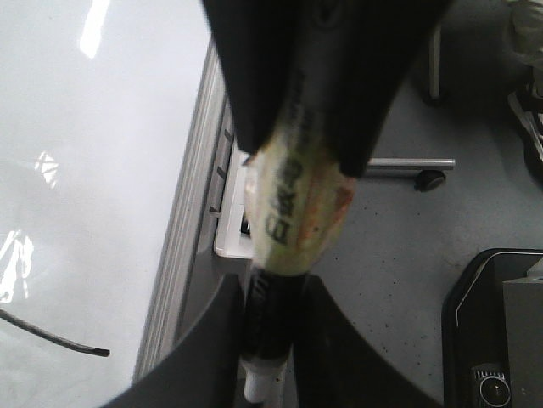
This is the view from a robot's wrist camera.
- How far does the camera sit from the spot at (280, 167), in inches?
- It's 3.3 inches away.
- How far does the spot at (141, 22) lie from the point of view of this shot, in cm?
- The spot at (141, 22) sits about 25.6 centimeters away.
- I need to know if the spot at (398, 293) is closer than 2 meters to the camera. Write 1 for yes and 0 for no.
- 1
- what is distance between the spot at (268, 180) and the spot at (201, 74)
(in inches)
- It's about 8.1 inches.
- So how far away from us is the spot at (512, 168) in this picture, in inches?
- Estimated at 41.0 inches.
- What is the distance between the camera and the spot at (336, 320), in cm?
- It's roughly 8.7 centimeters from the lens.
